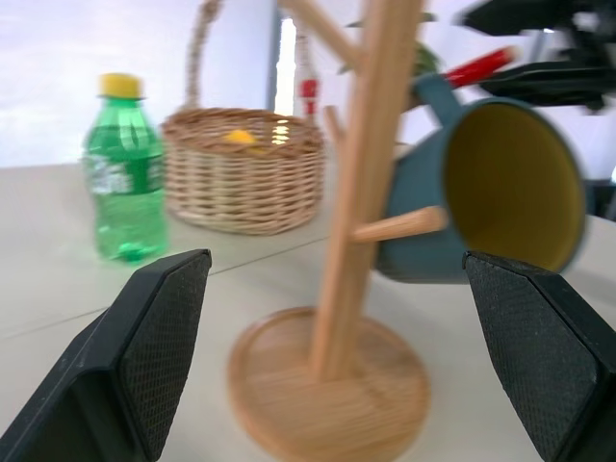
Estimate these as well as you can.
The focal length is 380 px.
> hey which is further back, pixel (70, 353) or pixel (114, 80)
pixel (114, 80)
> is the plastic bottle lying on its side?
no, it's standing upright on the table.
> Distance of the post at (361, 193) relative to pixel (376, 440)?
about 5.3 inches
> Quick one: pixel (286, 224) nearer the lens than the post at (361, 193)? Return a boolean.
false
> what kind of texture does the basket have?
it has a woven wicker texture.
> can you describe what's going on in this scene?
a wooden mug tree stands on a pale table between two black gripper fingers, with a blue-grey mug hanging on its right side. behind it are a green bottle with a yellow cap and a wicker basket. another dark robotic-looking device reaches in from the upper right, out of focus.
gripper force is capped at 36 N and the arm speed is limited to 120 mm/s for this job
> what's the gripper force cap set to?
36 N
